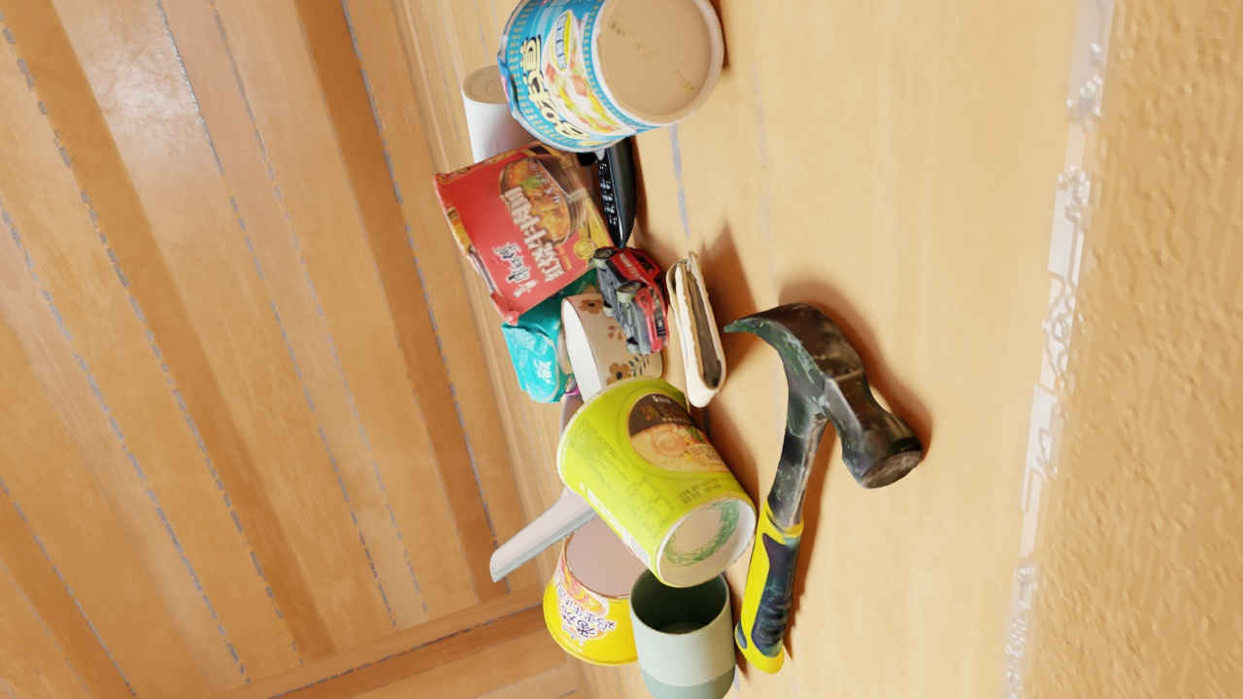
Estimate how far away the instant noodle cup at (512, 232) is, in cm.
73.0
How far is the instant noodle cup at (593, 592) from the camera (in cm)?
92.1
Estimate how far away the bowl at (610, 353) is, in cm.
73.4
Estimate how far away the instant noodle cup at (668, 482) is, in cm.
62.7
